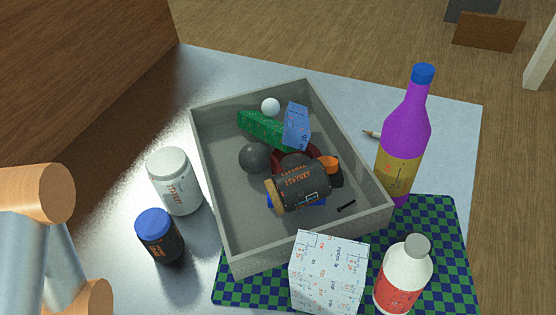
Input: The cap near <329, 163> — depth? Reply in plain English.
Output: It's 71.4 centimeters away.
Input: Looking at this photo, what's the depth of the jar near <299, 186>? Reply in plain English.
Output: It's 63.2 centimeters away.
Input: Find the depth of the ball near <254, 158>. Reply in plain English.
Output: 72.9 centimeters from the camera.
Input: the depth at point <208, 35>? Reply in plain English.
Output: I'd estimate 270.6 centimeters.
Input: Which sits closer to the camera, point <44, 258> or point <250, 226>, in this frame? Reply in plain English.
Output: It's point <44, 258>.
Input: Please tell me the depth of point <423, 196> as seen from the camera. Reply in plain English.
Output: 72.3 centimeters, roughly.
